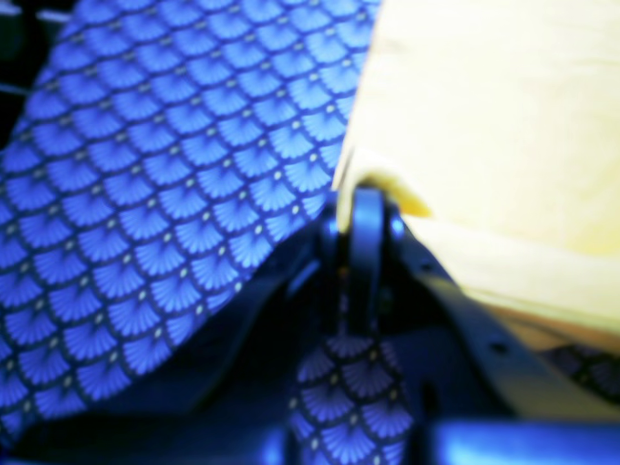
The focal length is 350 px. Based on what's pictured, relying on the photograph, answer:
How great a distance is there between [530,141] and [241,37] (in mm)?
223

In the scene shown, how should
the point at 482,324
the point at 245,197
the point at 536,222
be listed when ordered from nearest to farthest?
the point at 482,324
the point at 536,222
the point at 245,197

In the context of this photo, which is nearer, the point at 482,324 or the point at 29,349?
the point at 482,324

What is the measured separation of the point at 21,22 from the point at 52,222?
169 millimetres

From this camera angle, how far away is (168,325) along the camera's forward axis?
0.769ft

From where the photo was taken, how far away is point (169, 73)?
0.274m

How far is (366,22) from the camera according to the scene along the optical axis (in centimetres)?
26.8

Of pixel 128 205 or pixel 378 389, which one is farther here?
pixel 128 205

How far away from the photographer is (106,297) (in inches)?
9.52

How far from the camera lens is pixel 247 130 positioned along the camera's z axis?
25.9 centimetres

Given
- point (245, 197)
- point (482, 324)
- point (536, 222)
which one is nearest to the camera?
point (482, 324)

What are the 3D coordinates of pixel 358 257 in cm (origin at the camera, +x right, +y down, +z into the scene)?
(1.4, 0.7, 9.9)

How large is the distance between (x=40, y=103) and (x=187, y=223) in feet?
0.477

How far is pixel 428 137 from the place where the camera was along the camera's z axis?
22.8cm

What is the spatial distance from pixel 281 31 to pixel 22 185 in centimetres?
21.3

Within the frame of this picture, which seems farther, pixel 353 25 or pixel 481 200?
pixel 353 25

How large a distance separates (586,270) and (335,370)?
0.150m

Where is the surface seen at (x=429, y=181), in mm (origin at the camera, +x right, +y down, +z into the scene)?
(78, -33, 220)

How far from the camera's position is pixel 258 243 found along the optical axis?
0.790 ft

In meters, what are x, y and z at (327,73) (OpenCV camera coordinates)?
(0.014, -0.119, 0.263)

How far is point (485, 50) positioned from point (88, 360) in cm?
34.1

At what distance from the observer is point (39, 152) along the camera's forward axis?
268 millimetres

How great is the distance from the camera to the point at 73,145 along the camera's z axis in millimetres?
268
